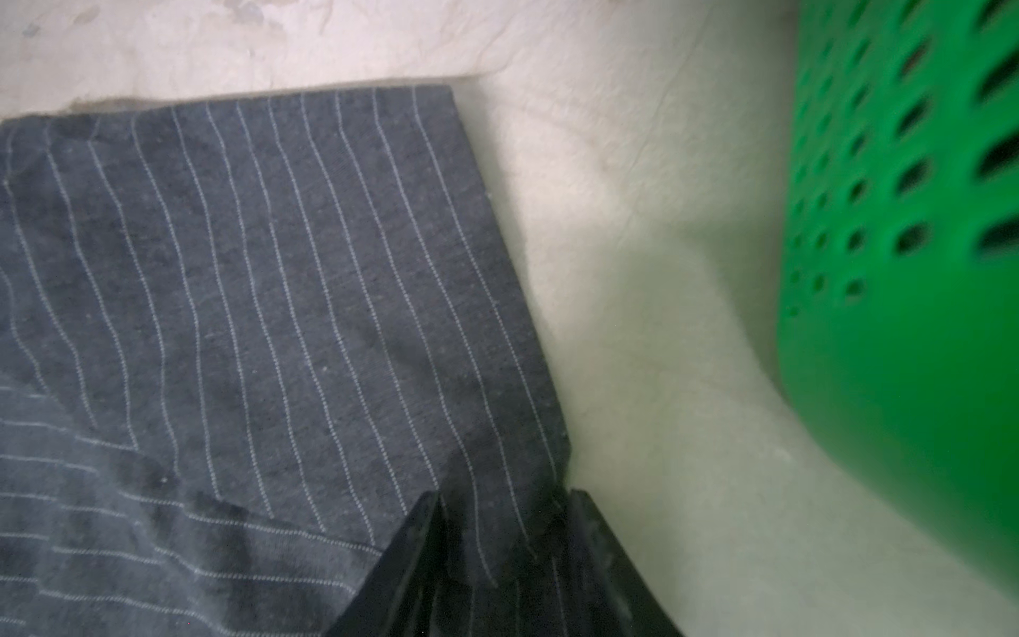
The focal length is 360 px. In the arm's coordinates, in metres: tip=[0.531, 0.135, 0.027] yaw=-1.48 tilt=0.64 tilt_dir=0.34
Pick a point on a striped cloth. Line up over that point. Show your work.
Striped cloth: at (270, 352)
Spot straight below the gripper: (500, 518)
Gap right in the picture ≈ -0.070 m
Gap up in the picture ≈ 0.040 m
Picture right, in the arm's axes = (cos(yaw), sin(yaw)) = (cos(-1.48), sin(-1.48)) = (0.091, -0.996)
Picture up, in the arm's axes = (-sin(yaw), cos(yaw)) = (0.996, 0.091)
Move = gap right * picture right + gap up * picture up = -0.070 * (0.091, -0.996) + 0.040 * (0.996, 0.091) = (0.033, 0.073) m
Goal = tip + move = (0.531, 0.135) + (0.033, 0.073) = (0.564, 0.208) m
Length of the move = sqrt(0.033^2 + 0.073^2) = 0.080 m
Lined up to begin with (within 0.02 m)? 0.080 >= 0.02, so no
